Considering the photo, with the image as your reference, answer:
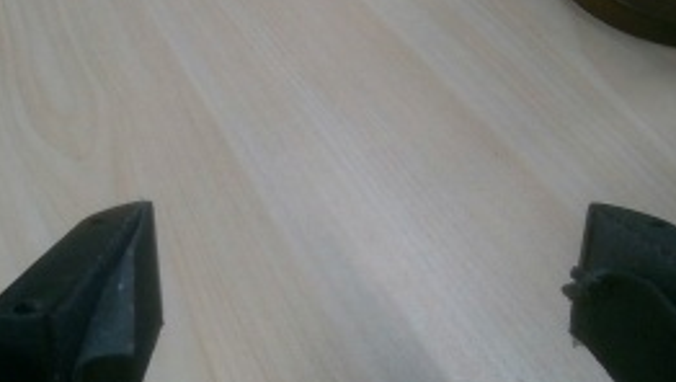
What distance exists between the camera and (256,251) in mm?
172

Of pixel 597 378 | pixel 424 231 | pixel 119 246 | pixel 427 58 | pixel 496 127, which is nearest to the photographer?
pixel 119 246

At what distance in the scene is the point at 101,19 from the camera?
0.24 metres

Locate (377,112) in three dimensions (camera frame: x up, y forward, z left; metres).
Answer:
(0.028, 0.202, -0.014)

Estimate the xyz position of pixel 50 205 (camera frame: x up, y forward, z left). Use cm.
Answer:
(-0.5, 18.4, 9.7)

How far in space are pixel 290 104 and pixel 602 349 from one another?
14.1cm

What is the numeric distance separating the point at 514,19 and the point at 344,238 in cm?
12.1

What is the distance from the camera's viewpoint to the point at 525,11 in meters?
0.23

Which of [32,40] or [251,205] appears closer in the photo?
[251,205]

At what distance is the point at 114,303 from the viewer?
0.242 feet

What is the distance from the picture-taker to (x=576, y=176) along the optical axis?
0.18m

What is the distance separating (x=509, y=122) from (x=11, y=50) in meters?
0.20

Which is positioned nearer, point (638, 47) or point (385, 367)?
point (385, 367)

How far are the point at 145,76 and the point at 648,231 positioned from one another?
0.19m

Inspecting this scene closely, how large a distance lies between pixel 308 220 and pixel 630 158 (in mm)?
106

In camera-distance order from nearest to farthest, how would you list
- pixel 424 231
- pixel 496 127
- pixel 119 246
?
pixel 119 246, pixel 424 231, pixel 496 127

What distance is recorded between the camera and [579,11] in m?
0.23

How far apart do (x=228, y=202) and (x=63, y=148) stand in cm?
6.8

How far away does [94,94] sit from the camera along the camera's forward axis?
0.701 ft

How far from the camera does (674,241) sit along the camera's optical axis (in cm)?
8.3

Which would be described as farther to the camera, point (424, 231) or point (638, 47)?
point (638, 47)

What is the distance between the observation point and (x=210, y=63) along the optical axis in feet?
0.72

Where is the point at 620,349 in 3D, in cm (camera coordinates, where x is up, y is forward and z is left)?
(-2.4, 8.8, -4.3)
